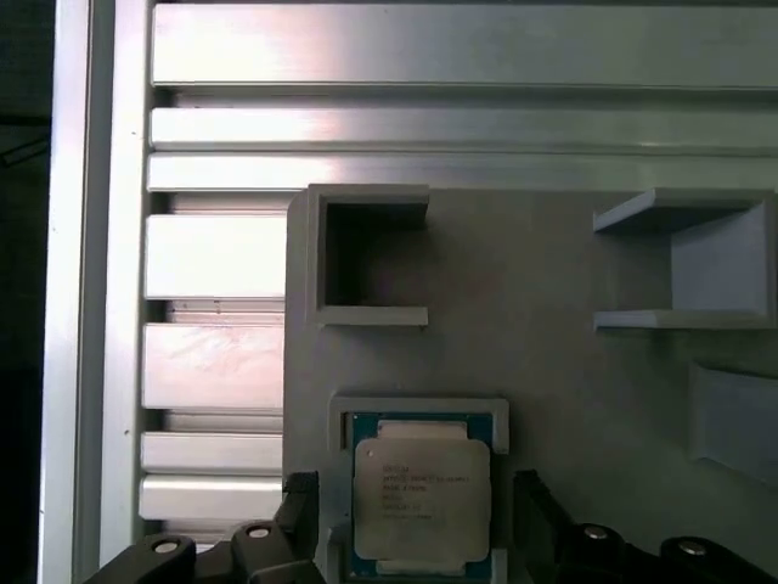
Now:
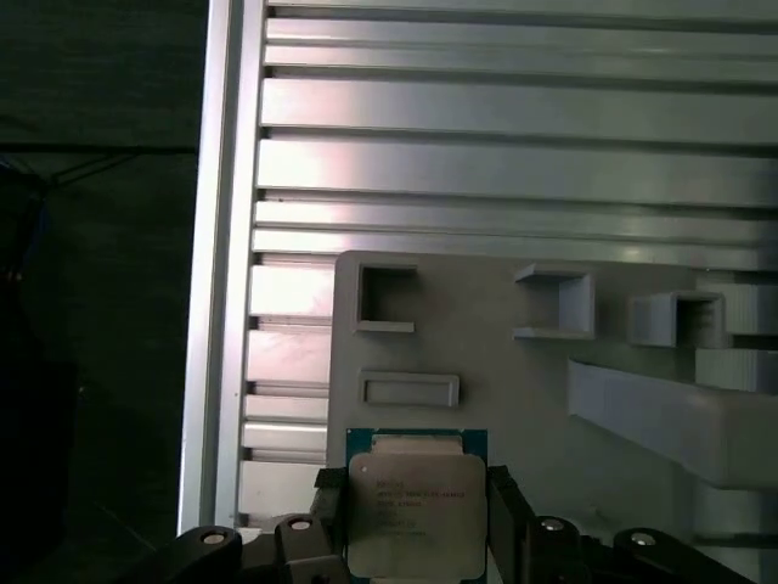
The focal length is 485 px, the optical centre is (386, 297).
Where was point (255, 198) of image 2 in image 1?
[152, 104]
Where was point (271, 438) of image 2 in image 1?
[187, 504]
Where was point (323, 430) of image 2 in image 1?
[274, 486]
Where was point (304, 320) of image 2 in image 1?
[244, 304]
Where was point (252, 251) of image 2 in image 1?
[148, 191]
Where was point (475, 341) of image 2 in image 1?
[532, 336]
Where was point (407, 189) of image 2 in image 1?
[409, 80]
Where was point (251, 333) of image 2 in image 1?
[149, 329]
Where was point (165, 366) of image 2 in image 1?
hidden
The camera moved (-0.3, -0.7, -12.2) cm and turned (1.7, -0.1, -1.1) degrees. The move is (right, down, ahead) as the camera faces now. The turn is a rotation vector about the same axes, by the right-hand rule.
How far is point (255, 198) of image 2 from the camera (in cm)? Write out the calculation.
Match in image 1: (152, 104)
Lens distortion: small
Without the rotation = (152, 104) rotated by (-1.7, 0.1, 1.1) degrees = (159, 116)
Parallax in x = 159 - 255 = -96 px
Pixels from centre = 159 - 386 = -227 px
Depth = (focal length * move right - pixels from centre * move ahead) / parallax = (485 * (-0.3) - (-227) * (-12.2)) / (-96) = (-145.5 - 2769.4) / (-96) = -2914.9 / (-96) = 30.4 cm
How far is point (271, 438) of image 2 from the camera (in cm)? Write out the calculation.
Match in image 1: (187, 504)
Lens distortion: small
Without the rotation = (187, 504) rotated by (-1.7, 0.1, 1.1) degrees = (181, 517)
Parallax in x = 181 - 271 = -90 px
Pixels from centre = 181 - 386 = -205 px
Depth = (focal length * move right - pixels from centre * move ahead) / parallax = (485 * (-0.3) - (-205) * (-12.2)) / (-90) = (-145.5 - 2501) / (-90) = -2646.5 / (-90) = 29.4 cm
